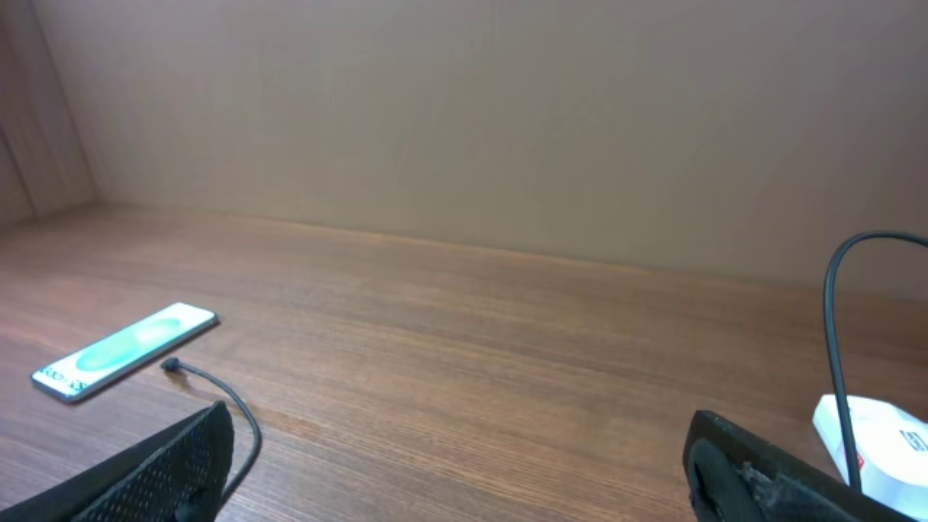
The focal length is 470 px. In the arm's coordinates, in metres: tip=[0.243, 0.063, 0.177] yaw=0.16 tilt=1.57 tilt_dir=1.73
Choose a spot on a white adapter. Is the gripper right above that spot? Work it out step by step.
White adapter: at (891, 434)
Where the gripper would land: below the image
Offset right in the image ≈ 0.245 m
Offset up in the image ≈ 0.131 m
Image right, in the arm's axes = (cos(yaw), sin(yaw)) = (cos(0.16), sin(0.16)) = (0.987, 0.159)
Image up, in the arm's axes = (-sin(yaw), cos(yaw)) = (-0.159, 0.987)
Move = offset right * image right + offset up * image up = 0.245 * (0.987, 0.159) + 0.131 * (-0.159, 0.987) = (0.221, 0.168) m
Goal = tip + move = (0.243, 0.063) + (0.221, 0.168) = (0.464, 0.231) m
Length of the move = sqrt(0.221^2 + 0.168^2) = 0.278 m
Lined up (within 0.02 m)? 0.278 >= 0.02, so no
